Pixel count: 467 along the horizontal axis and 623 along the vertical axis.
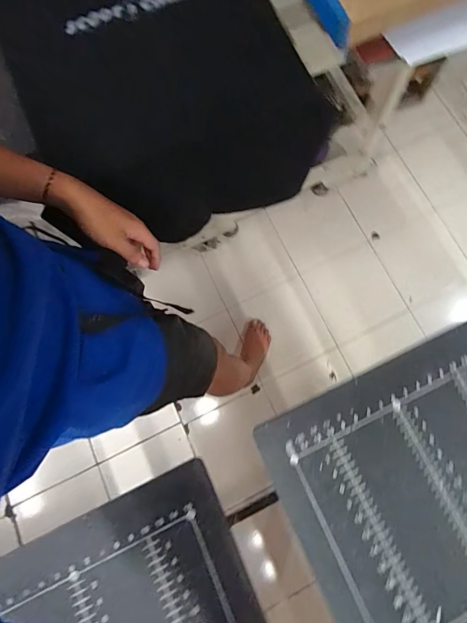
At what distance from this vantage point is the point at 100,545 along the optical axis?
0.541 m

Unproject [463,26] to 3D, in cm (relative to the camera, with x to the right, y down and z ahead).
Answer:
(33.7, -41.8, 49.4)

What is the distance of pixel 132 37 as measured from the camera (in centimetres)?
59.8

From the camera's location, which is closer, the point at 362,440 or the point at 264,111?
the point at 362,440

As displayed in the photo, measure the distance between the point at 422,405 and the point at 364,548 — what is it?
19.7 cm

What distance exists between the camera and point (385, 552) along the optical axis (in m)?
0.500

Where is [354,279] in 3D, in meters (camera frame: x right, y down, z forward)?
(0.494, -0.135, 1.496)

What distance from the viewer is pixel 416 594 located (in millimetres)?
488

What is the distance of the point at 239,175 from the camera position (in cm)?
70.3

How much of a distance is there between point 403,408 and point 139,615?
42.8 cm

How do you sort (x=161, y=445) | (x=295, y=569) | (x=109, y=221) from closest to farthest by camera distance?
(x=109, y=221)
(x=295, y=569)
(x=161, y=445)

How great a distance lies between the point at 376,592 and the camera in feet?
1.619

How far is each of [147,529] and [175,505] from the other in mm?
45

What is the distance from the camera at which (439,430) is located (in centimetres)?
51.6

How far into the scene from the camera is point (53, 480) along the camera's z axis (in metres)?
1.434

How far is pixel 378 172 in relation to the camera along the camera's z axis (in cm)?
145.4

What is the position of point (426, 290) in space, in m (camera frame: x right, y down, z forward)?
(0.764, -0.084, 1.430)

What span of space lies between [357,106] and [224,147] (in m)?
0.964

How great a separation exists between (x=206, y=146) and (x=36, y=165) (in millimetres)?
300

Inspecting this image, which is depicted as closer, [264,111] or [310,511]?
[310,511]

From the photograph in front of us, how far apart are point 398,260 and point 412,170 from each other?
1.362 feet

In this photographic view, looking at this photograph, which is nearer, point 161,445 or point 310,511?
point 310,511

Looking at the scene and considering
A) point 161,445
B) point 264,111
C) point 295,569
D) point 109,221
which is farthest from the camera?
point 161,445
